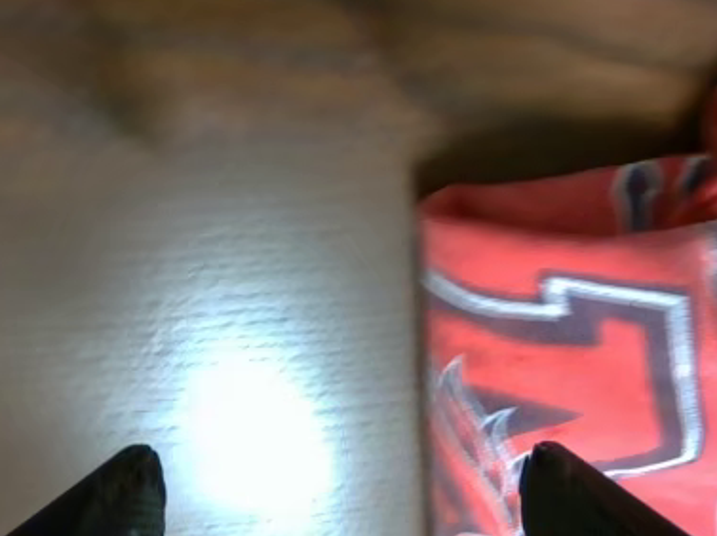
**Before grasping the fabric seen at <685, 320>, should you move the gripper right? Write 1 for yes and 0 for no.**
1

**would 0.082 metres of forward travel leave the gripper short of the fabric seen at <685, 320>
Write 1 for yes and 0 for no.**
0

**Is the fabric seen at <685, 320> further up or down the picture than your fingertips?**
up

